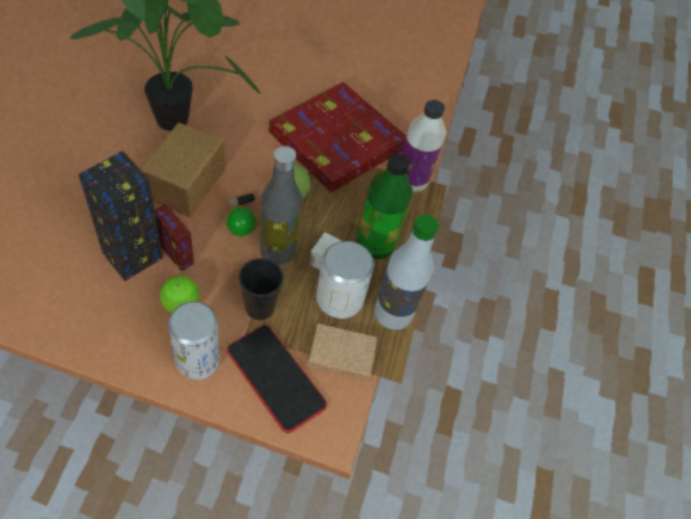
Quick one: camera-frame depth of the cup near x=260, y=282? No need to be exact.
41 inches
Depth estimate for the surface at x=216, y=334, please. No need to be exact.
36 inches
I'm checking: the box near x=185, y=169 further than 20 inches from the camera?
Yes
